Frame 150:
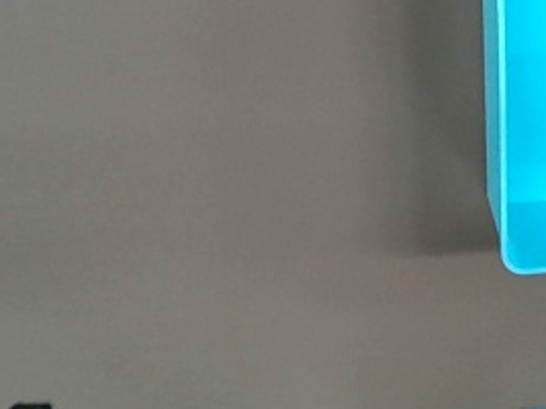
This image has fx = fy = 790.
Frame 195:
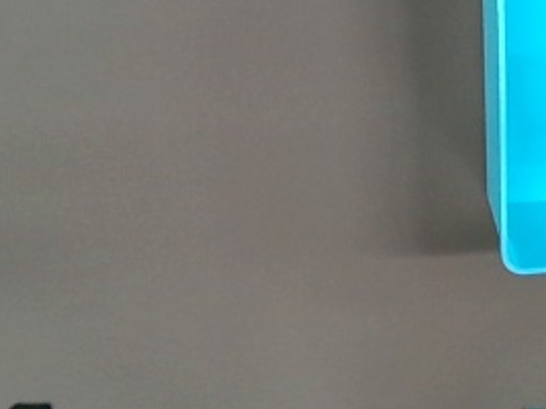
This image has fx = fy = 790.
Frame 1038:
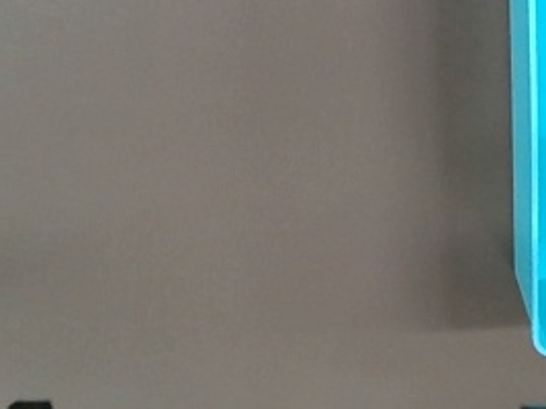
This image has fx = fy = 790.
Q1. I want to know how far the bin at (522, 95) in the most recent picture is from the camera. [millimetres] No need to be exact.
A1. 509 mm

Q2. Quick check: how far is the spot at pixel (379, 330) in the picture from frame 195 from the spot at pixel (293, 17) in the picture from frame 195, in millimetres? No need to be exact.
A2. 254 mm

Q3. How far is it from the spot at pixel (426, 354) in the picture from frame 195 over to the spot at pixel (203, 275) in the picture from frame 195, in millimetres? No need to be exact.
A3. 188 mm

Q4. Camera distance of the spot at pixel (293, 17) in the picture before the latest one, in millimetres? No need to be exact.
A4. 553 mm

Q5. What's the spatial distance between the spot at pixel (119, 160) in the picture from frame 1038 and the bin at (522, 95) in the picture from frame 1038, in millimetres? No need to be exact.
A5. 294 mm

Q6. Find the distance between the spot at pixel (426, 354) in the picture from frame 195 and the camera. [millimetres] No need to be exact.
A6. 636 mm

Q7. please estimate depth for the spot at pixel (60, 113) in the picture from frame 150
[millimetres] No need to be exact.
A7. 590 mm

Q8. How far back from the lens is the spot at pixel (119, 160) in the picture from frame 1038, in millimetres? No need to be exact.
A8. 597 mm

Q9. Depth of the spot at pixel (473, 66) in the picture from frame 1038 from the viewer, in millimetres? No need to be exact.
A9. 555 mm

